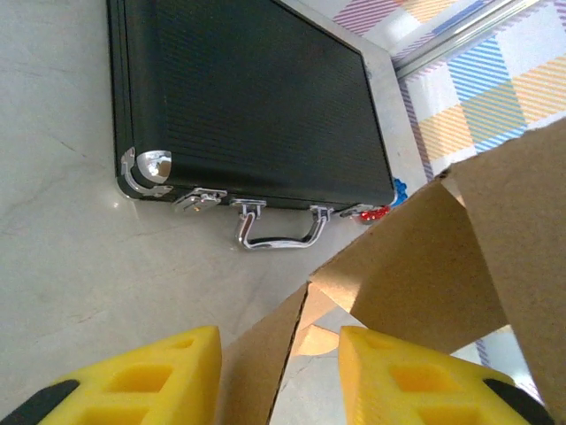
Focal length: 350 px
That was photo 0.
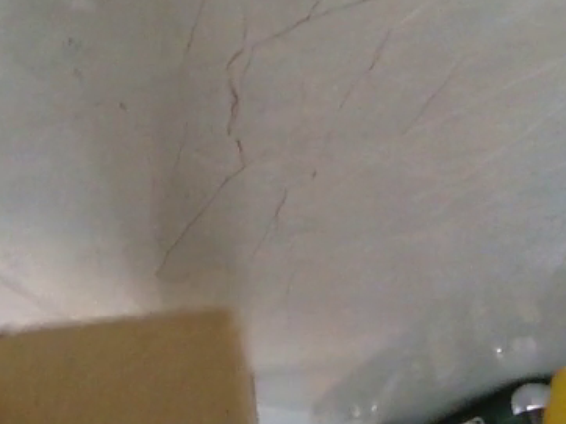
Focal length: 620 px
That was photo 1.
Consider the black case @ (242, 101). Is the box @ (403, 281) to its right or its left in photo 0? right
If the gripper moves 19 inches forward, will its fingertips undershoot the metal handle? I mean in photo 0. no
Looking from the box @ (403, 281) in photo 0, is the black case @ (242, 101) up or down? up
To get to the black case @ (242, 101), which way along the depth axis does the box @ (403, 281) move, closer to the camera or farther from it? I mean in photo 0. farther
